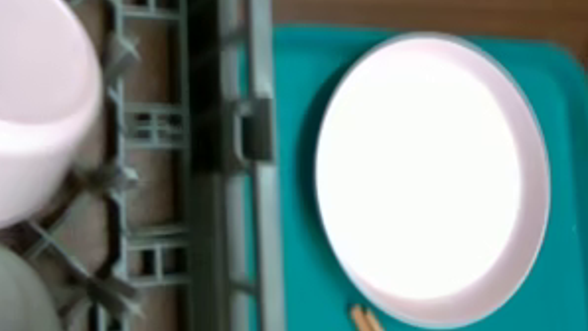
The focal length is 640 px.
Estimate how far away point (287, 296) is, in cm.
37.7
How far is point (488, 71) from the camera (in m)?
0.44
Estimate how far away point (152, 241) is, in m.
0.33
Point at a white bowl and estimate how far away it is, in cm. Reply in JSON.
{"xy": [431, 160], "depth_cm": 43.0}
